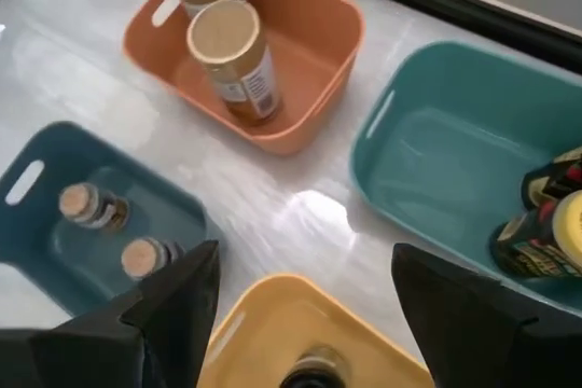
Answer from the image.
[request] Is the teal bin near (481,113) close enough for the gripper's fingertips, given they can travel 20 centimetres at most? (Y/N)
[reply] N
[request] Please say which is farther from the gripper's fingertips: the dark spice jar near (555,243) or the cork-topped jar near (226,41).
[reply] cork-topped jar
